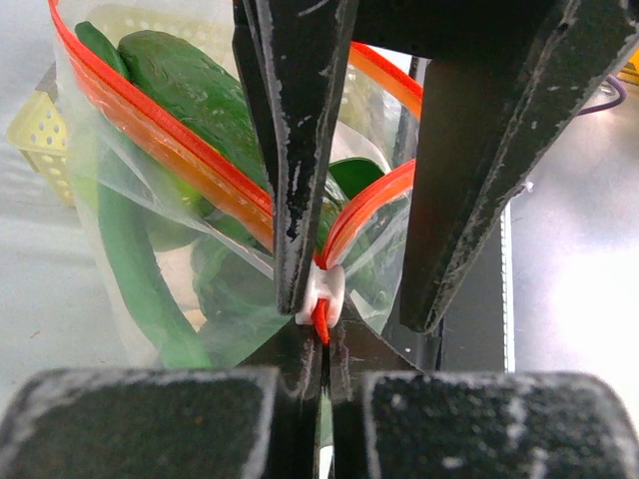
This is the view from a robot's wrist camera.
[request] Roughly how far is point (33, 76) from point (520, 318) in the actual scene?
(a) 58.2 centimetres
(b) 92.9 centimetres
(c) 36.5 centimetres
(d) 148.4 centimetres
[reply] a
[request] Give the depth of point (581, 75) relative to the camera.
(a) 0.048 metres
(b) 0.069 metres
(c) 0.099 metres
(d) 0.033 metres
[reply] b
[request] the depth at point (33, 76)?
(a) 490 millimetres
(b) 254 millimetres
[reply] a
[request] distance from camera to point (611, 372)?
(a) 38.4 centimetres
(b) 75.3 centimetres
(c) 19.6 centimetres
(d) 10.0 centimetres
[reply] a
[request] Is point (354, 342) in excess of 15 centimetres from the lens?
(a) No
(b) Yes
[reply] a
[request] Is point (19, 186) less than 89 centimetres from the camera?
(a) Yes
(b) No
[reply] a
